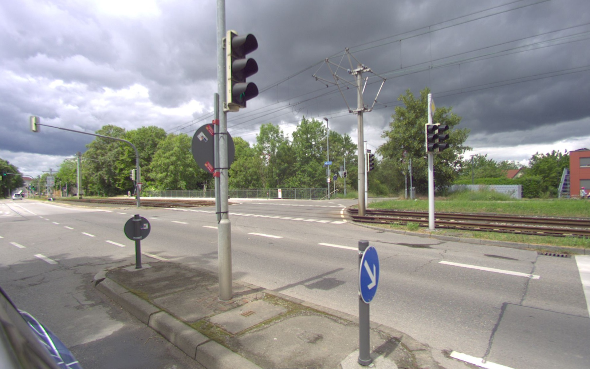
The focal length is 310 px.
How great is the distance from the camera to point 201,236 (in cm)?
1086

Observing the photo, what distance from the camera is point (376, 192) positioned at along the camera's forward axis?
50.9 metres

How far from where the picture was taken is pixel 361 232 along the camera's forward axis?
34.8 ft

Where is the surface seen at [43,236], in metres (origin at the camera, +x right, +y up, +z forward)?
(-9.91, -2.07, 12.30)

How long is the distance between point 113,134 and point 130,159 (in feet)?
25.7

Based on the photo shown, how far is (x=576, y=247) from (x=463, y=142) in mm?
22646

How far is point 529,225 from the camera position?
11935 mm

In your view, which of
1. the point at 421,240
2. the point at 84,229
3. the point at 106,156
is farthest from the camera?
the point at 106,156

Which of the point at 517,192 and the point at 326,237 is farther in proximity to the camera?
the point at 517,192

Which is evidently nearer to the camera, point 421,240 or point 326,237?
point 421,240

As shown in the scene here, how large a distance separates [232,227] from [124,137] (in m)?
77.2

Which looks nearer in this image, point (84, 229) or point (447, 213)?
point (84, 229)

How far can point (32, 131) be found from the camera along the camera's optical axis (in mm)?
20335

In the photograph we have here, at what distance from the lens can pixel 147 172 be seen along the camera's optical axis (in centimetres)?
7490

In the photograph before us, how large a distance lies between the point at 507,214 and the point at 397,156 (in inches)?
478

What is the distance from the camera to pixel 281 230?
11.8m

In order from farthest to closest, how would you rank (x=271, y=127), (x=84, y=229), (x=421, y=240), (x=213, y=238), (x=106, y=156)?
(x=106, y=156)
(x=271, y=127)
(x=84, y=229)
(x=213, y=238)
(x=421, y=240)

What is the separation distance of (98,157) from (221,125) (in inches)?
3268

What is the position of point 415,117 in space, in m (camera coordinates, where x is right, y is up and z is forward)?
(11.35, 5.78, 27.82)

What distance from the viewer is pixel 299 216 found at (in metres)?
16.5

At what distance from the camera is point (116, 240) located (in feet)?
34.8

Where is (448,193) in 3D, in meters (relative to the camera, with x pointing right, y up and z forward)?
(13.27, -0.85, 25.78)

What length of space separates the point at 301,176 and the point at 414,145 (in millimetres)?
15716
